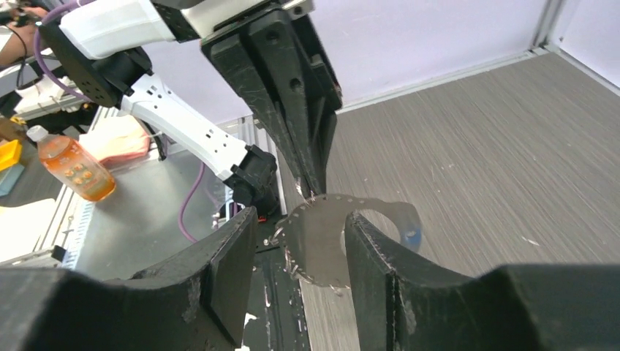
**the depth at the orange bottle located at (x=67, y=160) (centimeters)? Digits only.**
67.2

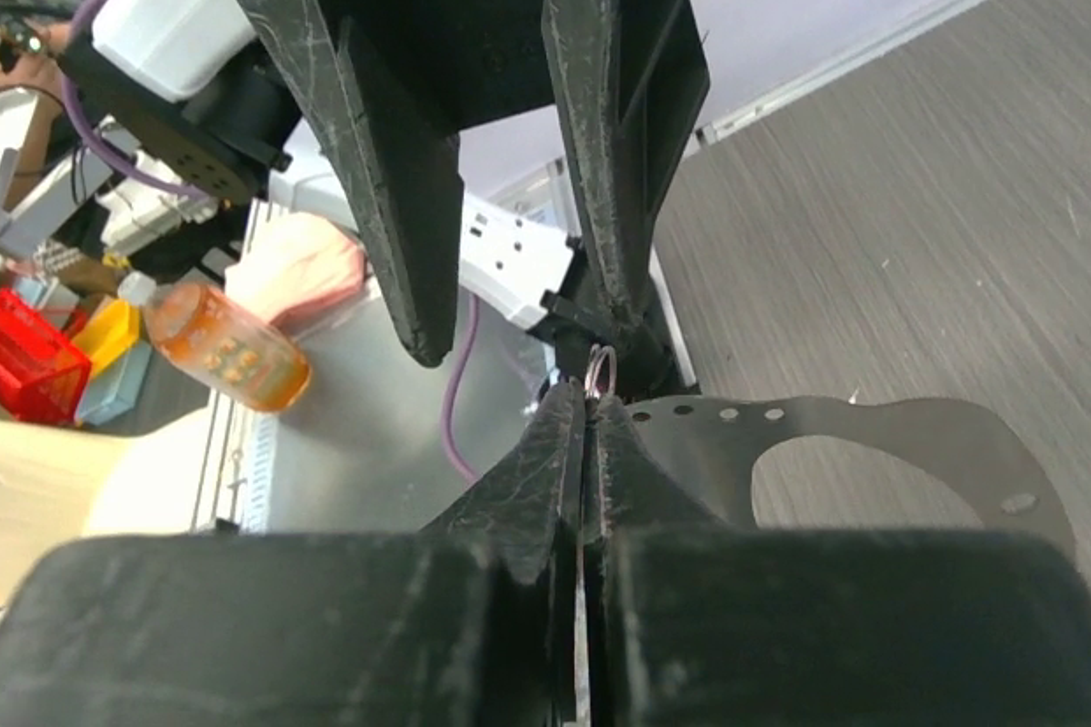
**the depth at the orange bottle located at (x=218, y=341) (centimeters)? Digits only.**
75.1

